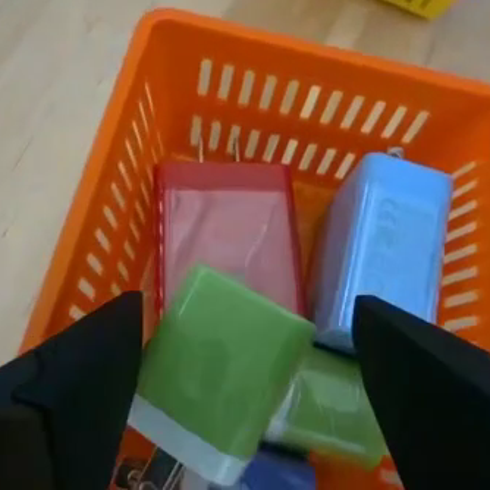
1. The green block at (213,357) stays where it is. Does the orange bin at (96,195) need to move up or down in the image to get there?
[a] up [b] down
b
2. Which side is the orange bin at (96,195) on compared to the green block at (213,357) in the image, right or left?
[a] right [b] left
b
